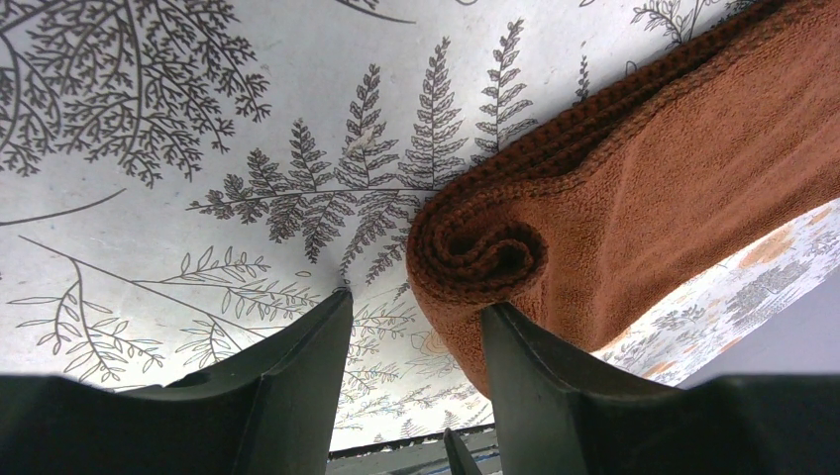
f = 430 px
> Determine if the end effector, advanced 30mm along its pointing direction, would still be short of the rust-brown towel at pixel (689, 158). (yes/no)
Yes
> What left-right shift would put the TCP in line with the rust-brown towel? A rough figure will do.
Right: 103mm
